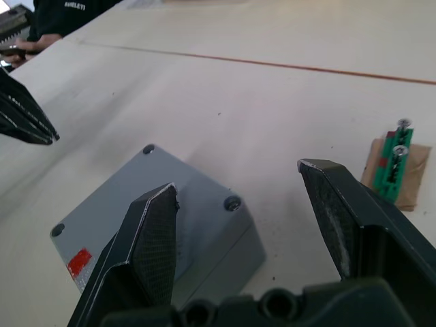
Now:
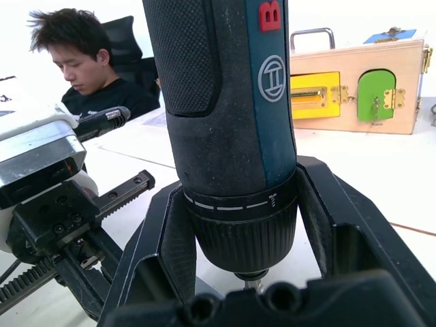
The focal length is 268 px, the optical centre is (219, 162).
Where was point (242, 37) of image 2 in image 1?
moved
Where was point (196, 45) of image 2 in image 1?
moved
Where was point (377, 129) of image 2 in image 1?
out of view
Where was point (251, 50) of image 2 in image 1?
moved
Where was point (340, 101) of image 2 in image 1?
out of view
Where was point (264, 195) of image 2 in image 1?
moved
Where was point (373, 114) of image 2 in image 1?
out of view
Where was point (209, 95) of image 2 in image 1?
moved
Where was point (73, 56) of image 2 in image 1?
out of view
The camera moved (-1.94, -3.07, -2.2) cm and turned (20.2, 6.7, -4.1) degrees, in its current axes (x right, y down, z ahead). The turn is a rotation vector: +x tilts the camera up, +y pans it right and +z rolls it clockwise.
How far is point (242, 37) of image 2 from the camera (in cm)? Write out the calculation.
Same point in image 1: it moved, so can't triangulate
Depth by eye ≈ 5.9 cm
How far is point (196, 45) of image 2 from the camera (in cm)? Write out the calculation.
Same point in image 1: it moved, so can't triangulate
Depth by eye ≈ 6.0 cm
